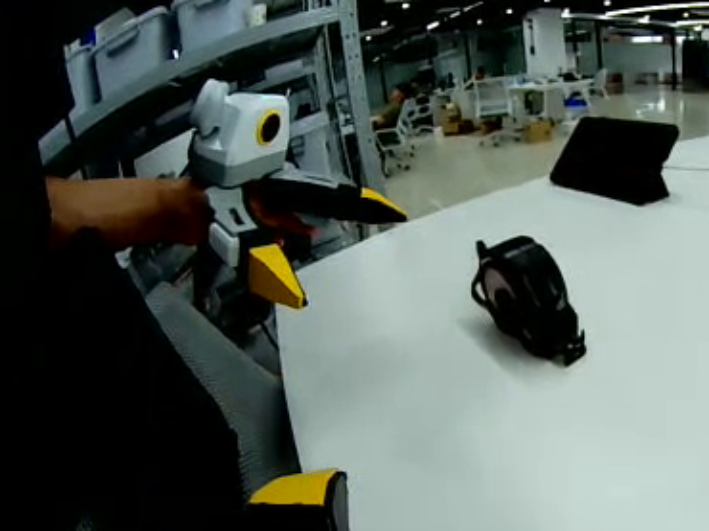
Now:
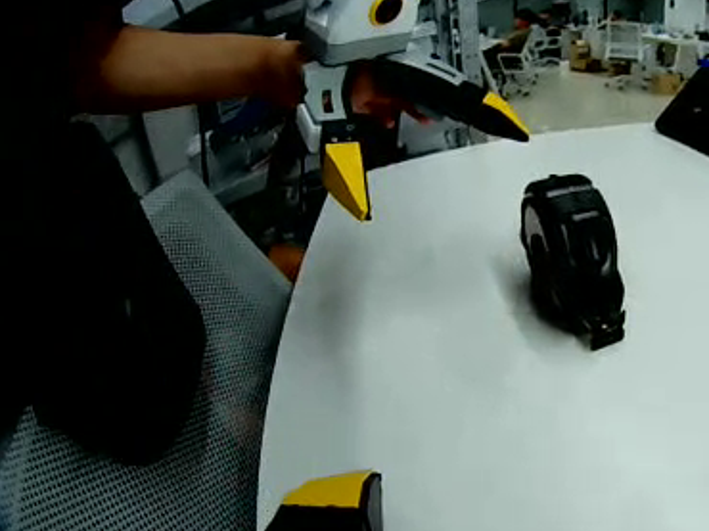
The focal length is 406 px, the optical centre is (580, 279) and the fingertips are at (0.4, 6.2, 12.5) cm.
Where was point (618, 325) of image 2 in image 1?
[580, 343]
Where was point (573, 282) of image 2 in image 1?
[540, 318]
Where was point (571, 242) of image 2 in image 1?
[533, 287]
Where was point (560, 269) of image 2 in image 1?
[528, 310]
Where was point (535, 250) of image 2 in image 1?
[501, 301]
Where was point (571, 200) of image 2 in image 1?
[525, 256]
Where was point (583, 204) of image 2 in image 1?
[534, 257]
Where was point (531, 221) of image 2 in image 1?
[493, 279]
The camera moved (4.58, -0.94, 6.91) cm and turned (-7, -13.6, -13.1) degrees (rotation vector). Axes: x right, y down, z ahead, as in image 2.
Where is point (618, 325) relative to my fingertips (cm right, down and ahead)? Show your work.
Match in image 1: (580, 343)
Lens distortion: small
Corrected for the turn = (580, 343) rotated by (7, 13.6, 13.1) degrees = (668, 303)
Shift in x = 668 - 618 = 50 px
Pixels from centre = 668 - 580 = 88 px
Depth = (focal length * move right - pixels from centre * move ahead) / shift = (406 * 4.58 - 88 * 6.91) / 50 = (1859.48 - 608.08) / 50 = 1251.4 / 50 = 25.0 cm
Right of the camera = (x - centre x) * depth / focal length = (618 - 580) * 25.0 / 406 = 2.3 cm
Down from the camera = (y - centre y) * depth / focal length = (325 - 279) * 25.0 / 406 = 2.8 cm
Offset = (right, down, depth) - fingertips = (2.3, 2.8, 25.0) - (0.4, 6.2, 12.5) = (1.9, -3.4, 12.5) cm
Between the fingers? no
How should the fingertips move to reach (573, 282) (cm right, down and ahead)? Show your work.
Match in image 1: (540, 318)
Lens distortion: small
Corrected for the turn = (540, 318) rotated by (7, 13.6, 13.1) degrees = (634, 269)
Shift in x = 634 - 573 = 61 px
Pixels from centre = 634 - 580 = 54 px
Depth = (focal length * move right - pixels from centre * move ahead) / shift = (406 * 4.58 - 54 * 6.91) / 61 = (1859.48 - 373.14) / 61 = 1486.34 / 61 = 24.4 cm
Right of the camera = (x - centre x) * depth / focal length = (573 - 580) * 24.4 / 406 = -0.4 cm
Down from the camera = (y - centre y) * depth / focal length = (282 - 279) * 24.4 / 406 = 0.2 cm
Offset = (right, down, depth) - fingertips = (-0.4, 0.2, 24.4) - (0.4, 6.2, 12.5) = (-0.8, -6.0, 11.9) cm
Between the fingers? no
